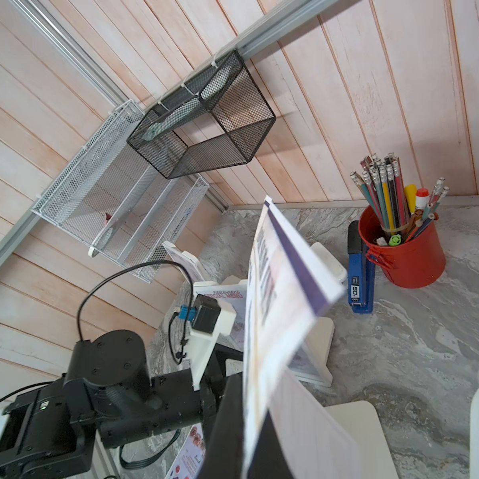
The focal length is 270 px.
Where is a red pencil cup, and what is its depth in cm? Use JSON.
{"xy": [413, 263], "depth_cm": 38.6}
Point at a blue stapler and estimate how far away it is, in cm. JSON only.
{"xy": [360, 265], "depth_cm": 46.3}
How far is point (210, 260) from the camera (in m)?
0.864
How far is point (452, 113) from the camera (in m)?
0.395
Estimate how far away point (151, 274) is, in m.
0.737
